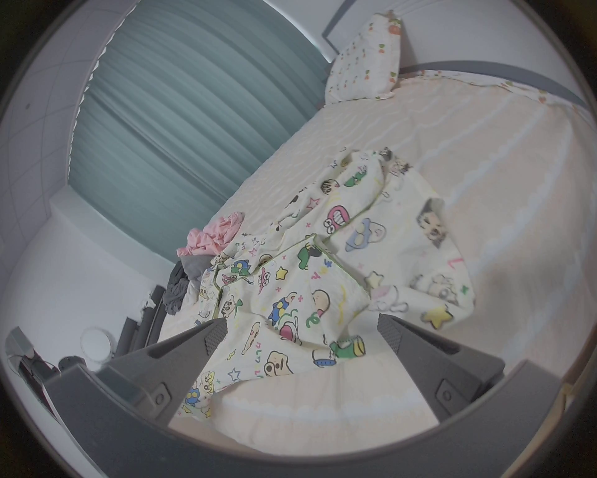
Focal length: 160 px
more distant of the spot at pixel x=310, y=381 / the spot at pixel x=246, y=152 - the spot at pixel x=246, y=152
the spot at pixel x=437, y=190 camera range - 6.1 inches
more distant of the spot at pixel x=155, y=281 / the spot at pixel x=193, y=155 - the spot at pixel x=155, y=281
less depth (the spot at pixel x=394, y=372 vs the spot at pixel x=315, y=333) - the spot at pixel x=394, y=372
